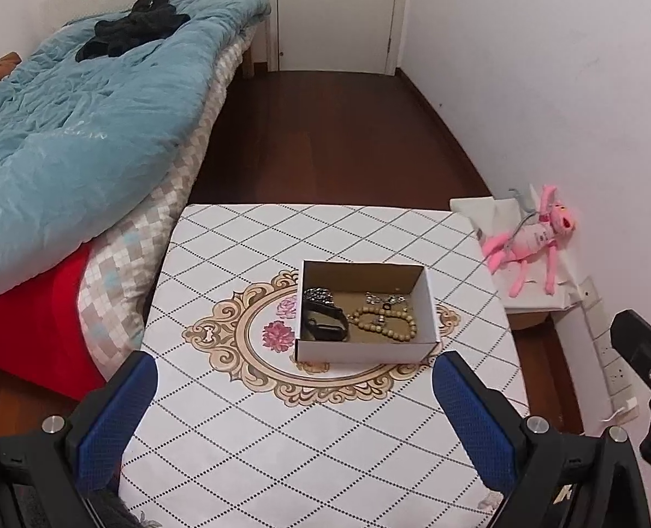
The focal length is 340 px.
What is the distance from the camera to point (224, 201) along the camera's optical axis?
4.047 feet

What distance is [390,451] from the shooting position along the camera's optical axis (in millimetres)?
369

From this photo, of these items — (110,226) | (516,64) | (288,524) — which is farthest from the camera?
(516,64)

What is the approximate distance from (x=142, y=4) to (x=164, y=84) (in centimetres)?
116.4

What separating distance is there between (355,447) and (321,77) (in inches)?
89.19

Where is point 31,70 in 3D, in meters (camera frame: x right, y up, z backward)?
(-1.404, 0.952, -0.943)

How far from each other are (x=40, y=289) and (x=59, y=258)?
0.201ft

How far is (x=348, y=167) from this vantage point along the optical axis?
1.425m

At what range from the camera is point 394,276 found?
1.568 ft

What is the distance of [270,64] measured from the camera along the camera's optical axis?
203.5cm

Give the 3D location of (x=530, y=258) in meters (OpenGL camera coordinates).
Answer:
(0.645, 0.014, -0.914)

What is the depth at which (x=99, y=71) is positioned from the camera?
0.890 metres

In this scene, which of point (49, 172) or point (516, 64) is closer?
point (49, 172)

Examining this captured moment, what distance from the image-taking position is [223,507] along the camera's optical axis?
30.6 cm

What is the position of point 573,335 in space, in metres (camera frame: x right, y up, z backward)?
(0.772, -0.221, -0.812)

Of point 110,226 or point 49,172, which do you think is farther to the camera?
point 110,226

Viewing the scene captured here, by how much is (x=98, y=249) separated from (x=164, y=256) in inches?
5.15

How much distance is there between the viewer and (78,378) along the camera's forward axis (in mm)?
450

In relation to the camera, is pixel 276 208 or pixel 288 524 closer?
pixel 288 524

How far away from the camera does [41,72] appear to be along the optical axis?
3.200ft

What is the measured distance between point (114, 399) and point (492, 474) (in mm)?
105

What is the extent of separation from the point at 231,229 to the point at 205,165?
95.2 centimetres

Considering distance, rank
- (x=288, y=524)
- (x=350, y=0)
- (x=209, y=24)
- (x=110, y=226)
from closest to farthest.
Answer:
(x=288, y=524), (x=110, y=226), (x=209, y=24), (x=350, y=0)
